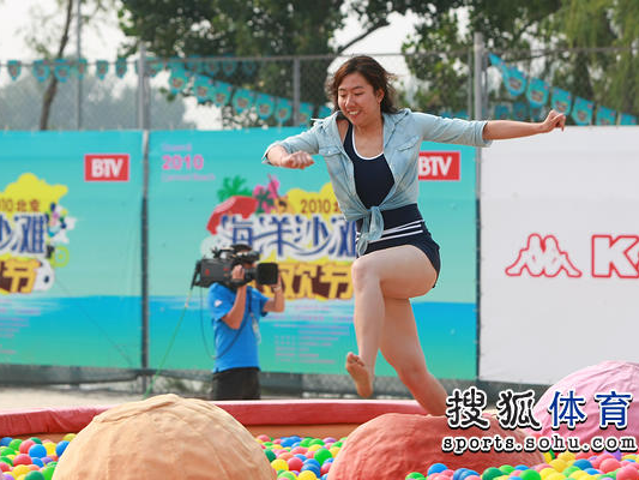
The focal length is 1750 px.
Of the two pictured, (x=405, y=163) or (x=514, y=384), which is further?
(x=514, y=384)

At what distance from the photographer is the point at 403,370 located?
6.99 metres

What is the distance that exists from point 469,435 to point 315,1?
77.0 feet

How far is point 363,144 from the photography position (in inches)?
275

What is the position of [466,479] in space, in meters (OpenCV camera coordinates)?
(0.51, 0.84, 6.12)

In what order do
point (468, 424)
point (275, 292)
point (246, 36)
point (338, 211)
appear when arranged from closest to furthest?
point (468, 424) < point (275, 292) < point (338, 211) < point (246, 36)

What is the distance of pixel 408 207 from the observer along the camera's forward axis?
6.96 m

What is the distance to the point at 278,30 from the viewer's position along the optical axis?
2940 centimetres

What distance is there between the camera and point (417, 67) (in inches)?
759

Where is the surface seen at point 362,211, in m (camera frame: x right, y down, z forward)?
(0.17, -0.11, 6.99)

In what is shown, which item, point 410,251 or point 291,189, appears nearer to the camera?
point 410,251

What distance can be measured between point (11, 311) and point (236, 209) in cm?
253

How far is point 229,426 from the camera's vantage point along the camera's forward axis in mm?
5790

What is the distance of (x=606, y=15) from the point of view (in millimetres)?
24112

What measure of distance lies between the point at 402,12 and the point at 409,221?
24395 mm

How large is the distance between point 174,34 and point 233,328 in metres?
19.1

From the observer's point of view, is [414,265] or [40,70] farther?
[40,70]

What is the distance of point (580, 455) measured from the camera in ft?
24.6

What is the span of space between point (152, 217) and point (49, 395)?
1.94 m

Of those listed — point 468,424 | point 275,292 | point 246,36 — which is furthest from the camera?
point 246,36

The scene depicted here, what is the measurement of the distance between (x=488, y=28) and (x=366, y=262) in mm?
24290

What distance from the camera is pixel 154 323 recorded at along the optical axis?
50.7ft

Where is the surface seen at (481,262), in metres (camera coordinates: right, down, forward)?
(1.31, 0.18, 14.23)
